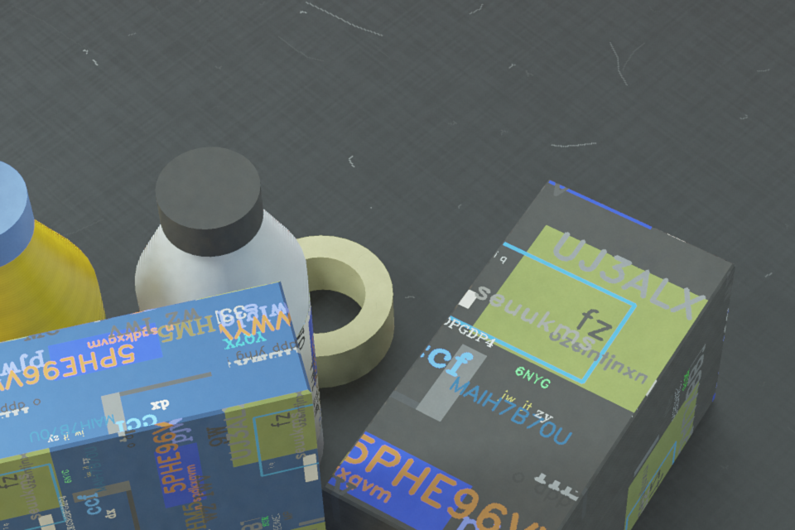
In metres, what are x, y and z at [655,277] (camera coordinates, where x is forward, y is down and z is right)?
(0.705, 0.004, 0.079)

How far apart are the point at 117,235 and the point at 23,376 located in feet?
0.796

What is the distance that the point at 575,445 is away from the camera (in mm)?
670

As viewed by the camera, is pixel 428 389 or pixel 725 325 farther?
pixel 725 325

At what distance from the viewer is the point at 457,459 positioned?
66.8cm

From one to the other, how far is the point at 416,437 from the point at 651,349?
0.077 metres

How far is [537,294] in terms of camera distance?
0.703m

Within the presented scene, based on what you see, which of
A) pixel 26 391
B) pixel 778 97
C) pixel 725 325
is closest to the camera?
pixel 26 391

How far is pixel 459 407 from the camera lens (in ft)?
2.227

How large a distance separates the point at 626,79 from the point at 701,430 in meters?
0.156

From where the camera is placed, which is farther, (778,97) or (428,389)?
(778,97)

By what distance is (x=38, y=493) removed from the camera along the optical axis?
0.579 meters

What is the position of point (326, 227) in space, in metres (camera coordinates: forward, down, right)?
(0.817, -0.013, -0.025)

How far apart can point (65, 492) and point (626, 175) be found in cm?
31.1

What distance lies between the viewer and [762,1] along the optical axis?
87.7 centimetres

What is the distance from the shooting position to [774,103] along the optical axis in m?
0.846

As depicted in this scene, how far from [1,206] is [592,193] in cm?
26.6

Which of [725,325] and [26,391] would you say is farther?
[725,325]

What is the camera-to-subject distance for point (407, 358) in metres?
0.783

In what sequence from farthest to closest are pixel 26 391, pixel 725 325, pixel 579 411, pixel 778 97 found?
pixel 778 97 > pixel 725 325 > pixel 579 411 > pixel 26 391

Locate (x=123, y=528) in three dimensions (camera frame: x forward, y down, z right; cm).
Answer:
(60.2, 6.9, -7.2)

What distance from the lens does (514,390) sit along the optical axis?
682 millimetres

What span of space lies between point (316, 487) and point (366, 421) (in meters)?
0.158
